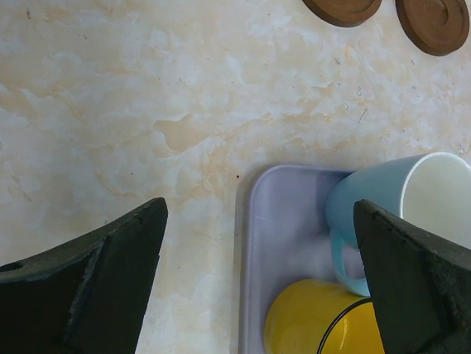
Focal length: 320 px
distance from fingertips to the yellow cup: 9.8 cm
